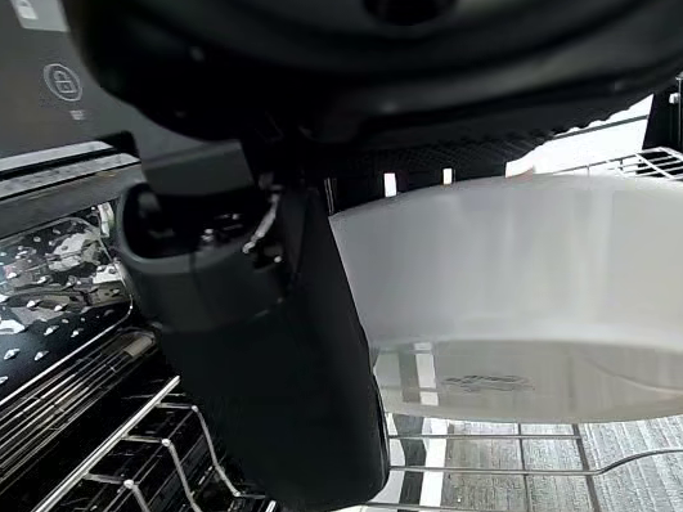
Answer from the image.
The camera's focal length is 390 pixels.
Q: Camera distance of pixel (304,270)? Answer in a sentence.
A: In camera coordinates, pixel (304,270) has a depth of 6.1 centimeters.
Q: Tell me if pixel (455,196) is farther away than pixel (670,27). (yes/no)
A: yes
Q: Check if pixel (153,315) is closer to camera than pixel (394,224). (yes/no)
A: yes
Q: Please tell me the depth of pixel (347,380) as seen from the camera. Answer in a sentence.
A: The range from the camera to pixel (347,380) is 6.9 centimeters.
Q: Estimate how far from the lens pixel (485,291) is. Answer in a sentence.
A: From the viewpoint of this photo, pixel (485,291) is 8.4 centimeters away.
